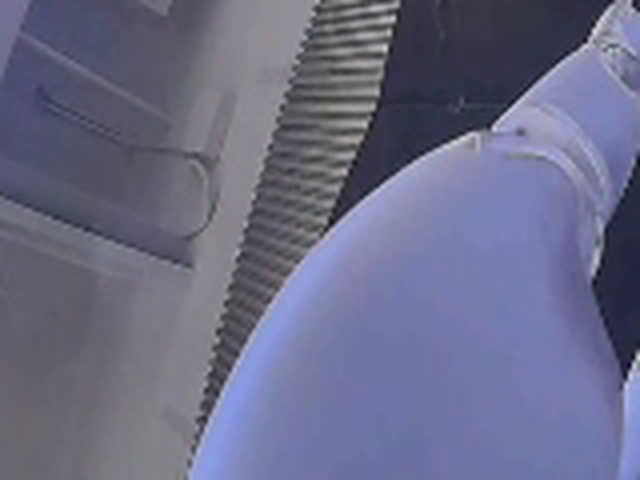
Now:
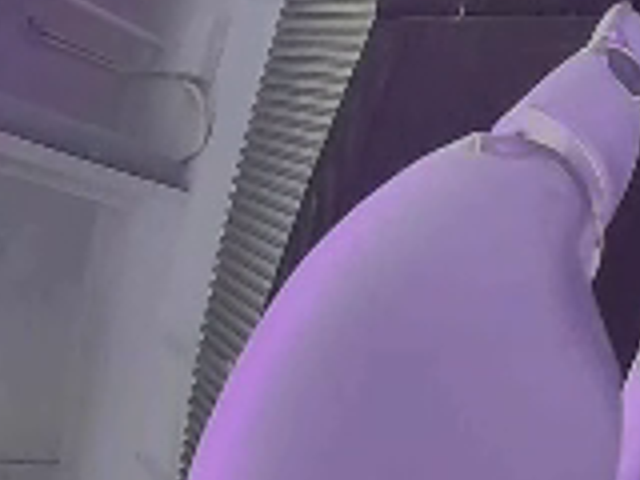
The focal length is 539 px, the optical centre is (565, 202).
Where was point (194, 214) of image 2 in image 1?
[196, 290]
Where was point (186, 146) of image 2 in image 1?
[189, 222]
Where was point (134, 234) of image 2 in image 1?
[136, 307]
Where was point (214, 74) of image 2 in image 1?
[218, 153]
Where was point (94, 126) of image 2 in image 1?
[99, 197]
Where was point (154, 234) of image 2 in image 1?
[156, 308]
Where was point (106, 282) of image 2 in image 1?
[107, 352]
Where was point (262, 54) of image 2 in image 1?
[266, 136]
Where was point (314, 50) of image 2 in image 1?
[317, 134]
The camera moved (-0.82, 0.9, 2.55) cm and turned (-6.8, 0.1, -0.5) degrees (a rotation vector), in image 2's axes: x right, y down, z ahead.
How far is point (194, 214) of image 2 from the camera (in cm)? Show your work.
Same point in image 1: (196, 290)
Lens distortion: too large to triangulate
Estimated depth ≈ 155.2 cm
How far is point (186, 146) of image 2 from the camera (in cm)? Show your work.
Same point in image 1: (189, 222)
Lens distortion: too large to triangulate
Estimated depth ≈ 156.4 cm
